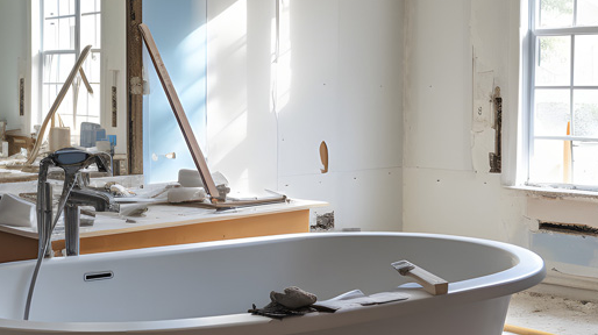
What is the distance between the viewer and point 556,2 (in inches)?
188

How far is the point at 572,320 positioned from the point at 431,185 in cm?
130

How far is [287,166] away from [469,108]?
1.18 m

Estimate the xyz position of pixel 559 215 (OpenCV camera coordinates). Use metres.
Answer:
(1.41, 0.26, 4.73)

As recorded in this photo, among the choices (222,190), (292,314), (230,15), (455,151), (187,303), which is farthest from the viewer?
(455,151)

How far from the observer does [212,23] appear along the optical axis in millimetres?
4225

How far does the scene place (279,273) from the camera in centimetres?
295

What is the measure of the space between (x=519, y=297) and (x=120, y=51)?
2535 mm

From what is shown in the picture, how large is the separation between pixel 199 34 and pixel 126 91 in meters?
0.50

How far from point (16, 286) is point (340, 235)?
1.20 metres

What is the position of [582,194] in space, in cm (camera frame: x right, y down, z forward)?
(149, 14, 459)

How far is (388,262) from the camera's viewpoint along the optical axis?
3.01 metres

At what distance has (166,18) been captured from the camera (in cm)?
401

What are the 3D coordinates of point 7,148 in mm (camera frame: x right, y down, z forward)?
(-1220, -80, 3486)

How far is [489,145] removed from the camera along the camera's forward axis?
497 centimetres

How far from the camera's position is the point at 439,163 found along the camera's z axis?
5212mm

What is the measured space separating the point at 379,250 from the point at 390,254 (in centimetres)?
4

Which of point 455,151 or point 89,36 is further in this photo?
point 455,151

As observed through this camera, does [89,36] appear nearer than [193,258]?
No

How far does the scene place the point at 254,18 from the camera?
4.45 metres

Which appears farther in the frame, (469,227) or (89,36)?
(469,227)

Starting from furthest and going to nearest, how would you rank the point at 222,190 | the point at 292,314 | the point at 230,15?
the point at 230,15, the point at 222,190, the point at 292,314

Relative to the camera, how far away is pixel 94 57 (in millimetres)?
3789
